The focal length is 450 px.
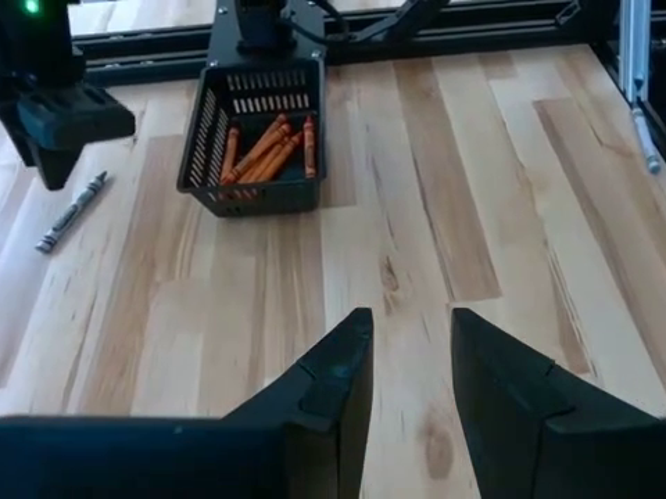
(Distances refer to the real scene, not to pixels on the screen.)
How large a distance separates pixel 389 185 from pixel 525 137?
5.63 inches

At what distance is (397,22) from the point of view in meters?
0.469

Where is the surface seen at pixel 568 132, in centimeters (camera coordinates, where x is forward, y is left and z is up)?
(41.4, -22.7, 11.3)

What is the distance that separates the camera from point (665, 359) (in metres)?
0.285

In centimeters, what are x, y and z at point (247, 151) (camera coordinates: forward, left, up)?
(43.7, 8.0, 9.3)

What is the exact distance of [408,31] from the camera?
474 mm

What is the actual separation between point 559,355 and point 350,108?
30.6 centimetres

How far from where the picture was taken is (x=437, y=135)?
0.428 meters

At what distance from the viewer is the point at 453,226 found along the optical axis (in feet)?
1.201

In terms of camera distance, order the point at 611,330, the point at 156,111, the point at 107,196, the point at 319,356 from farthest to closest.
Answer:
1. the point at 156,111
2. the point at 107,196
3. the point at 611,330
4. the point at 319,356

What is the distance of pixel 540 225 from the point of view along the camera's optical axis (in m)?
0.358

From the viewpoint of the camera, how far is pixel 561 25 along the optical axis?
47.6 cm

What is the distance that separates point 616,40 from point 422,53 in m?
0.222

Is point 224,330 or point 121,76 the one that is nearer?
point 224,330

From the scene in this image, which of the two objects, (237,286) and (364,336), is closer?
(364,336)

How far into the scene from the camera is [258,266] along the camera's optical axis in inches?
14.32

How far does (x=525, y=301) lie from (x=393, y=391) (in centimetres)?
11.9

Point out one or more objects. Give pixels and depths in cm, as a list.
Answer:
- black bin [257,196]: 36.1 cm
